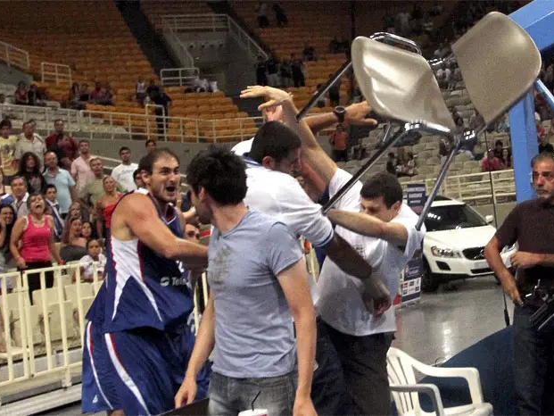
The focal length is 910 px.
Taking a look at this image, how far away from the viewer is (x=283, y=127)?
3.33 metres

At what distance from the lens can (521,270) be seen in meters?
4.60

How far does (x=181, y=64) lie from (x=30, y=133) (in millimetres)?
11234

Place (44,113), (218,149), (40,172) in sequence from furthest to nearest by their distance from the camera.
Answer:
(44,113)
(40,172)
(218,149)

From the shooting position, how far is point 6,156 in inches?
488

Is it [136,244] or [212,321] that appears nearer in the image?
[212,321]

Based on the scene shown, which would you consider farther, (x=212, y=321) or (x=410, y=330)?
(x=410, y=330)

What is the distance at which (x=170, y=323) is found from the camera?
3.92 meters

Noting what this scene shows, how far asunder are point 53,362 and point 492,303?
18.3ft

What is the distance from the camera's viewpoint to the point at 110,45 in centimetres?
2285

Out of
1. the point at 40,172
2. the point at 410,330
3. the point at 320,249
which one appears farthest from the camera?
the point at 40,172

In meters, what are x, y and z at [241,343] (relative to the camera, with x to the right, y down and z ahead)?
(-0.11, 0.43, 2.90)

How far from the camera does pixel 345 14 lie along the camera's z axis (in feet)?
85.1

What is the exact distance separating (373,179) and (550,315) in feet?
4.33

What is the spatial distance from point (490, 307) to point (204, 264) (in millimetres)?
7037

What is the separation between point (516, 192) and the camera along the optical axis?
206 inches

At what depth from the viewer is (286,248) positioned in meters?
2.82

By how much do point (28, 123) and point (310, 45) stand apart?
13.5 m

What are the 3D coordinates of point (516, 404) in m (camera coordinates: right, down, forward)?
(1.27, 1.04, 4.87)

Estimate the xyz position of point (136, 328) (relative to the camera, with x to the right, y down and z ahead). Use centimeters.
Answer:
(-59, 51, 386)

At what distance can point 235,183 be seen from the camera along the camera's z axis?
2.86 metres

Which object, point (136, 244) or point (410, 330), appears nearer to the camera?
point (136, 244)

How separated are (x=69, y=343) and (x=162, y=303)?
11.6 feet
